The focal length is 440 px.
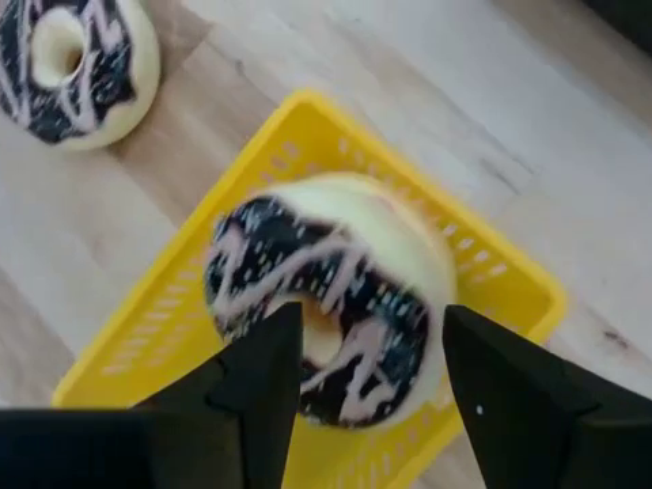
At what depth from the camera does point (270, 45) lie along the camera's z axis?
0.215 m

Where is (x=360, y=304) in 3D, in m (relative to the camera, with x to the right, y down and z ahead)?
(0.009, 0.016, 0.117)

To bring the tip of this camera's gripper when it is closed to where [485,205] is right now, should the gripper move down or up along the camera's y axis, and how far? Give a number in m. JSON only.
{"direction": "up", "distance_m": 0.036}

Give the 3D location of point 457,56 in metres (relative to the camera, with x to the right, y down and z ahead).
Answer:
(0.059, -0.085, 0.197)

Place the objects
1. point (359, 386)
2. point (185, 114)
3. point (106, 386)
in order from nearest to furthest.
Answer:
point (359, 386)
point (106, 386)
point (185, 114)

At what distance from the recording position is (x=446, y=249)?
0.145 m

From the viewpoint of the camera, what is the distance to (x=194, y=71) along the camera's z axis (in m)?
0.223

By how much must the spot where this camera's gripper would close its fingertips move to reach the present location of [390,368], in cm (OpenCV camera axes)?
(0.5, 1.4, 0.9)

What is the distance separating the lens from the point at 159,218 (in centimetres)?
22.3

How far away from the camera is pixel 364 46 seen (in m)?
0.206

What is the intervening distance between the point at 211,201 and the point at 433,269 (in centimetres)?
8.2

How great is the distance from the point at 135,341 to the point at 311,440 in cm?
8.9

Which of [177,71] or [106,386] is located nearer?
[106,386]

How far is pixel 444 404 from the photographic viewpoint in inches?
5.64

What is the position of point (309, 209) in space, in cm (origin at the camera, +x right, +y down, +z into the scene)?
(-0.5, -1.0, 12.2)

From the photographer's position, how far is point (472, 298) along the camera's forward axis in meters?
0.156

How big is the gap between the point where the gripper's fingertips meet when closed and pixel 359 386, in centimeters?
2.7

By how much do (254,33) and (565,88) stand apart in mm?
146

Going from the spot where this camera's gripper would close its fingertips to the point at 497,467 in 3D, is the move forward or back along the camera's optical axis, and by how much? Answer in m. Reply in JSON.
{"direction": "back", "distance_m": 0.031}

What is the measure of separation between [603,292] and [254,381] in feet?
0.559

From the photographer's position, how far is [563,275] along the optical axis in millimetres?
184

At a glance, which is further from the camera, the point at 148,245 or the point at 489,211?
the point at 148,245

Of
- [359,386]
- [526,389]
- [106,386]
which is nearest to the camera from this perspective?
[526,389]

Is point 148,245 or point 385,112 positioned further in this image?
point 148,245

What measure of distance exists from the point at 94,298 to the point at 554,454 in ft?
0.740

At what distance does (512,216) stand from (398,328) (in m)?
0.103

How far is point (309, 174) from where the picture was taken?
17.1cm
